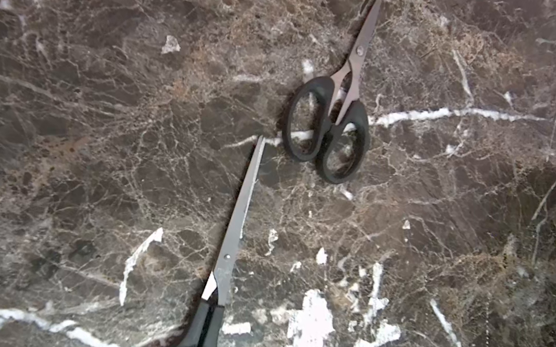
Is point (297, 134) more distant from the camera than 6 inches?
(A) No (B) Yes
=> B
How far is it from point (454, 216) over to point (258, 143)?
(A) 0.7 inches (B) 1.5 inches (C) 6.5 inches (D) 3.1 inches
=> C
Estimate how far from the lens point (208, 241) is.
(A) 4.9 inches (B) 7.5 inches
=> B
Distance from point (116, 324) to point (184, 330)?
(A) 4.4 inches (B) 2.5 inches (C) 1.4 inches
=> C
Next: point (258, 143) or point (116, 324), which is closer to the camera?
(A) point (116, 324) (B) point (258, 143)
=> A
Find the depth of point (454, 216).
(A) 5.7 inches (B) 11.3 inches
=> B
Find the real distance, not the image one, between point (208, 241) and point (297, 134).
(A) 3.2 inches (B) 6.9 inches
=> A
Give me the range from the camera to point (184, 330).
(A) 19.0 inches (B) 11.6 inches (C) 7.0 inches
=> C
